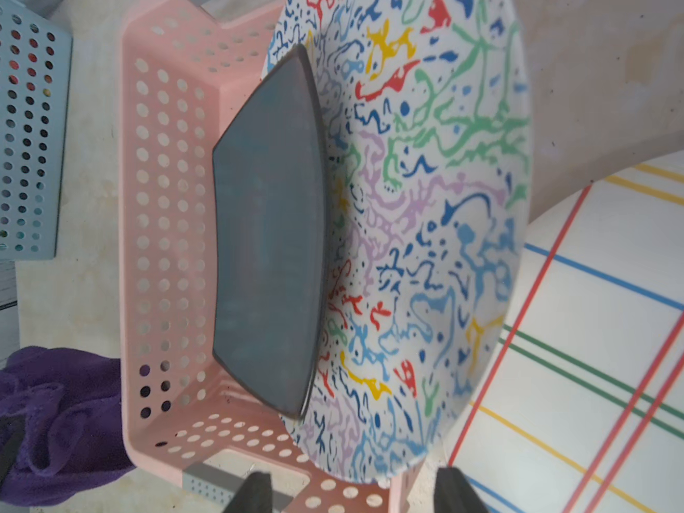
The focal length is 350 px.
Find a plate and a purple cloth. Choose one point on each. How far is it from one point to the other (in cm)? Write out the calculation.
Plate: at (402, 21), depth ~ 12.1 cm
Purple cloth: at (56, 386), depth ~ 23.4 cm
Difference in the image plane ~ 26.3 cm
Depth difference = 23.4 - 12.1 = 11.3 cm
Straight-line distance = sqrt(difference in the image plane**2 + depth difference**2) = sqrt(26.3**2 + 11.3**2) = 28.6 cm
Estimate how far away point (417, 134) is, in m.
0.121
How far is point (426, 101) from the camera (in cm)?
11.6
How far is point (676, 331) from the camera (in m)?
0.165
